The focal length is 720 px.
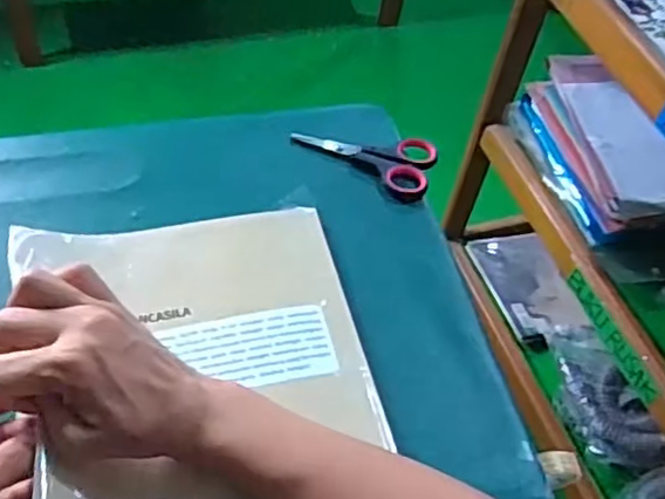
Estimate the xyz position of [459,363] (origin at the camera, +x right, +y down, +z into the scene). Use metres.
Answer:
(0.081, 0.075, 0.468)

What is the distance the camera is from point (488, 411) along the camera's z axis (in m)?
0.448

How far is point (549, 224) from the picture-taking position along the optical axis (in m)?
1.027

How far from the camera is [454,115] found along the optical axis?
5.491 feet

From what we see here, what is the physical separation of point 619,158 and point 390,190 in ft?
1.559

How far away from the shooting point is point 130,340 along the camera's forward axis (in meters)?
0.365

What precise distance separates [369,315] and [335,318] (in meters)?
0.032

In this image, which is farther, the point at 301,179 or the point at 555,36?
the point at 555,36

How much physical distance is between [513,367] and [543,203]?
278mm

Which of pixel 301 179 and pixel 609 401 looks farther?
pixel 609 401

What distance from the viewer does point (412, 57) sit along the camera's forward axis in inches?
67.48

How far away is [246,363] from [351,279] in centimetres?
10.5

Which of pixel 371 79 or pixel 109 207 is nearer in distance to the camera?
pixel 109 207

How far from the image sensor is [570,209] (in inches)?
38.52

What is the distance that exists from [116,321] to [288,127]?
0.892ft

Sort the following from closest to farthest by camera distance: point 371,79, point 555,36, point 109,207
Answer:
point 109,207 < point 555,36 < point 371,79

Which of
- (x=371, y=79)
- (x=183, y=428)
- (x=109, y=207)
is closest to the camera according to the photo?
(x=183, y=428)

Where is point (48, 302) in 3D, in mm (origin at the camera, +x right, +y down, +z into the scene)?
(-146, 28, 363)

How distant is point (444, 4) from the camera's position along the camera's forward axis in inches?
87.23

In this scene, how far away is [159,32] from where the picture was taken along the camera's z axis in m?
1.910

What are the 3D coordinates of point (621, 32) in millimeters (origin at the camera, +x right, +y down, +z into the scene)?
(306, -229, 812)

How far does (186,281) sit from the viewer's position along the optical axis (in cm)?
47.4

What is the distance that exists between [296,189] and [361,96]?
1.277m
